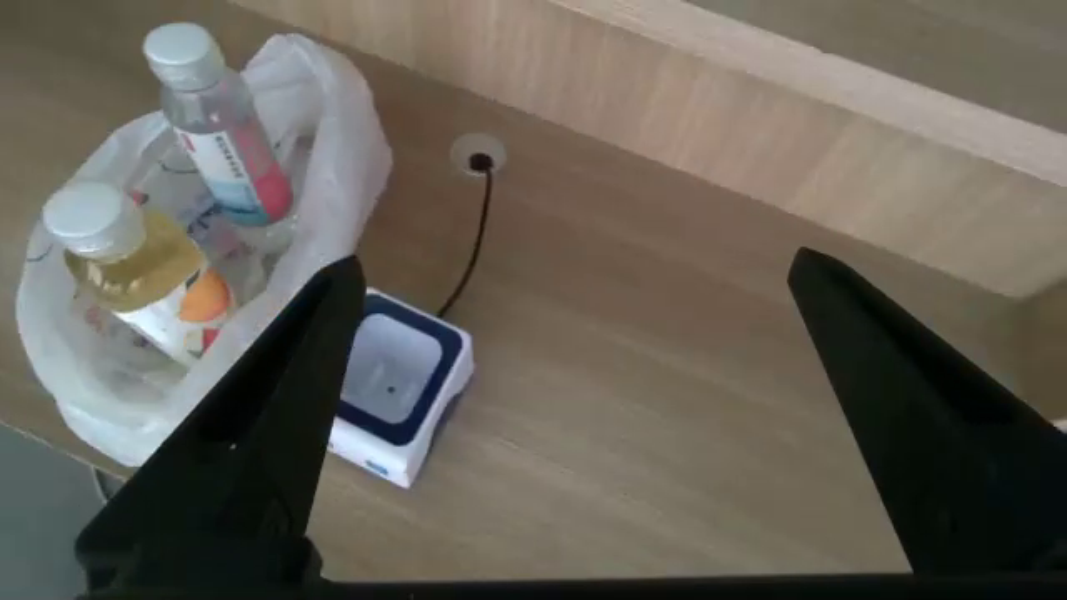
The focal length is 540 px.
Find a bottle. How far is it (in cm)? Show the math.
Position in the image: (139, 265)
Edge pixels: (103, 307), (169, 217)
Size in the image = √((169 − 103)² + (307 − 217)²) = 112 px
Actual size ≈ 6.5 cm
Depth = focal length × actual size ÷ size in the image = 540 × 6.5 ÷ 112 = 31.3 cm
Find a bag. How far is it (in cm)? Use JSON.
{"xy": [124, 392], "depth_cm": 34.9}
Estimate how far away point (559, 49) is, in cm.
51.1
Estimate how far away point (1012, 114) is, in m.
0.283
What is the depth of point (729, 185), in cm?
56.9
